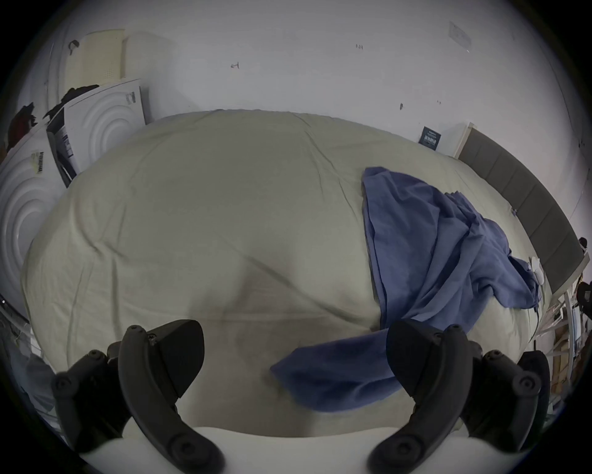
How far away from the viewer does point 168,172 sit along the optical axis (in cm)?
26.8

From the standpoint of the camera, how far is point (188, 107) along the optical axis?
0.731 metres

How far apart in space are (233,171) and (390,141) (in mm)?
495

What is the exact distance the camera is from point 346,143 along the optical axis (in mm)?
383

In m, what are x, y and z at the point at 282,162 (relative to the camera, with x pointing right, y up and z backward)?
(-0.024, 0.131, -0.286)

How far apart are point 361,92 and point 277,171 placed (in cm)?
93.2

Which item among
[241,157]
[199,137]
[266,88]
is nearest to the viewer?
[241,157]

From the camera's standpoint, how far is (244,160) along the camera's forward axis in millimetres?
290

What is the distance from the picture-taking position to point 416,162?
366mm

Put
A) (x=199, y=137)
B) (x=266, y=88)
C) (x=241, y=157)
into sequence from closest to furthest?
(x=241, y=157)
(x=199, y=137)
(x=266, y=88)

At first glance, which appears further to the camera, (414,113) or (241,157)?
(414,113)

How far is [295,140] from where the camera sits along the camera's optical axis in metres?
0.365

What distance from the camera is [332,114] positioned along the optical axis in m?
0.830

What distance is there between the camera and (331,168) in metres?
0.280

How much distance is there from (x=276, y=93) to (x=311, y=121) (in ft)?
1.493

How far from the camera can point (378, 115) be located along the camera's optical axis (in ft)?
2.662

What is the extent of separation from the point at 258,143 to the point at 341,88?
781 millimetres

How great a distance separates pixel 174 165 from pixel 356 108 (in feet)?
3.239

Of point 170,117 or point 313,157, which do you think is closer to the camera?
point 313,157

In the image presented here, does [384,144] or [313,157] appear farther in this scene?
[384,144]

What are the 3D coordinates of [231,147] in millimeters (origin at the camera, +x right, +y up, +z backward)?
(-141, 197, -334)

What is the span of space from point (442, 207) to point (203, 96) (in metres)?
1.198

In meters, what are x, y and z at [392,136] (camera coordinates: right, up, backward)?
(0.360, 0.381, -0.524)
